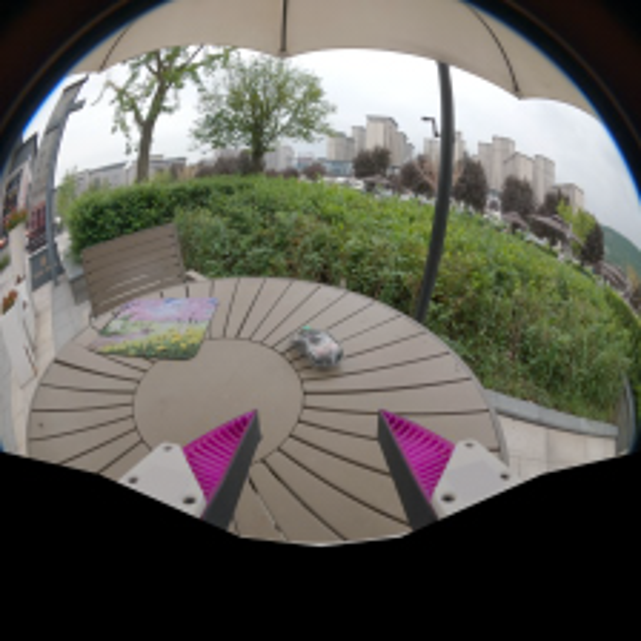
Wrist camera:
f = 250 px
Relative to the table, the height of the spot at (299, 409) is 0.0 centimeters.
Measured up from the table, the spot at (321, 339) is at 3.2 centimeters.
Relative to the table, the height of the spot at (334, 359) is 1.7 centimeters.
